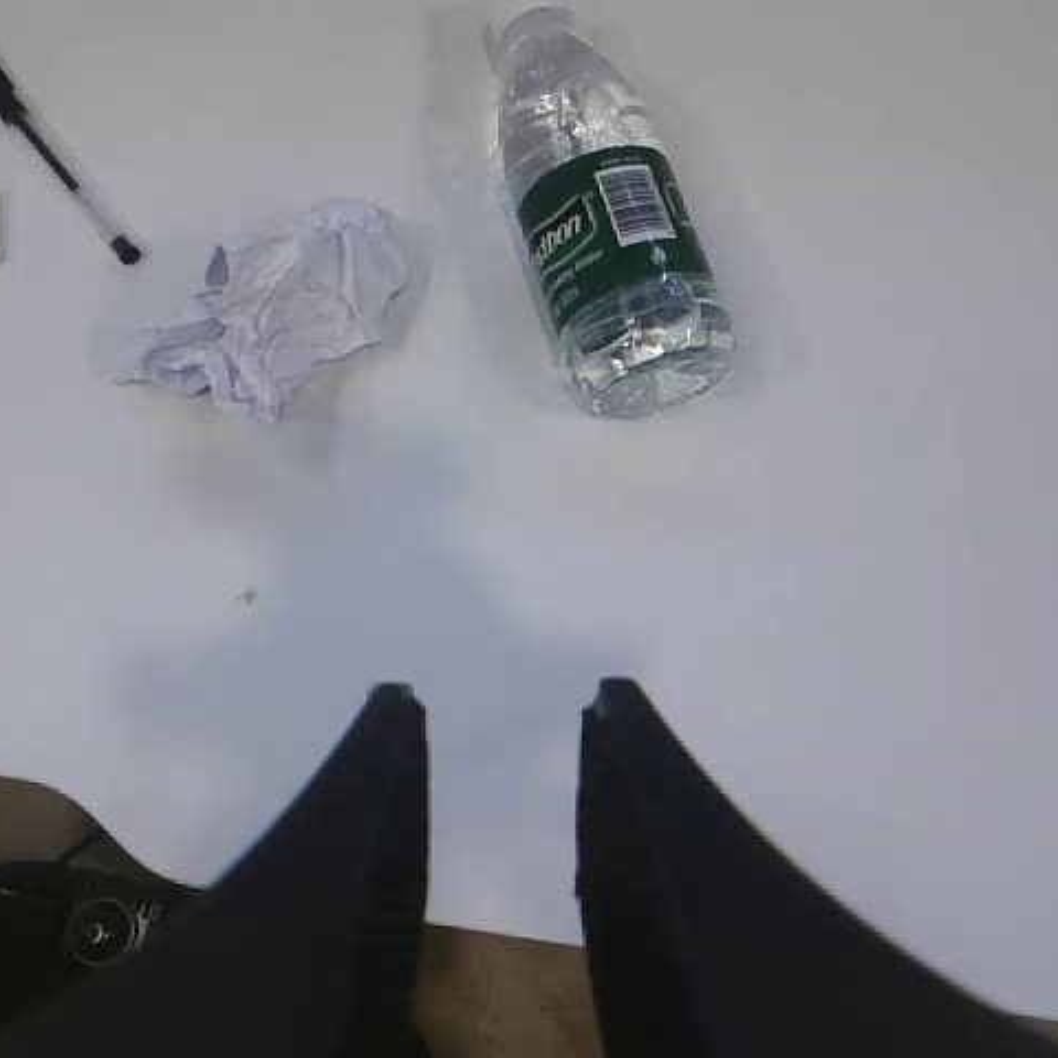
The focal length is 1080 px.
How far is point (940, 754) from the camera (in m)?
0.38
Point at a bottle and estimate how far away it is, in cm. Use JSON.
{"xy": [640, 318], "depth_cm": 37.2}
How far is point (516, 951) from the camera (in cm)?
36.3
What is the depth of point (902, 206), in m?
0.45
